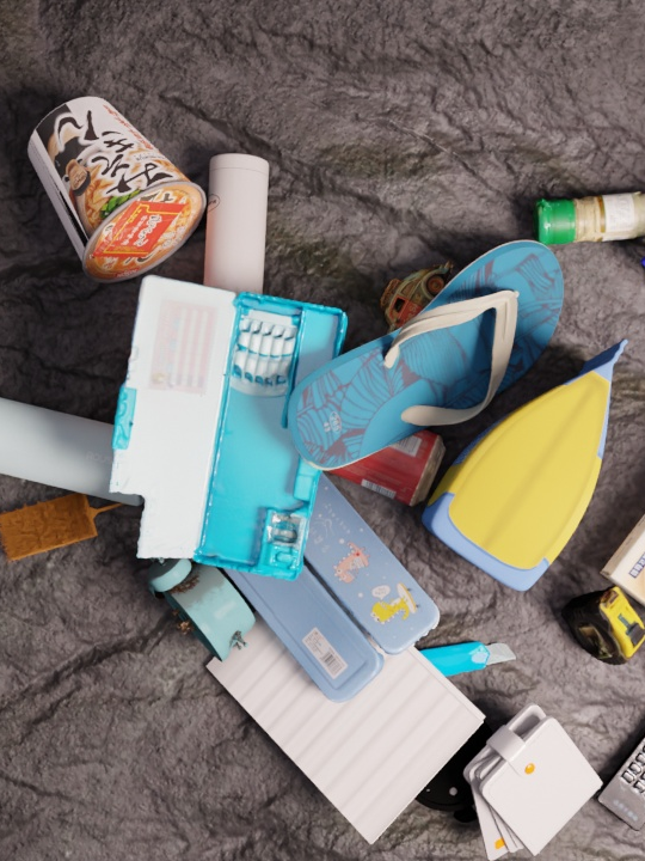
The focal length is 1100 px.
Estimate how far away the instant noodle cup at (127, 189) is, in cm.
95.5
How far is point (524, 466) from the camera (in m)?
0.849
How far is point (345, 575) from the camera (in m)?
0.933
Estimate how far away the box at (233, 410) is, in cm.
89.4
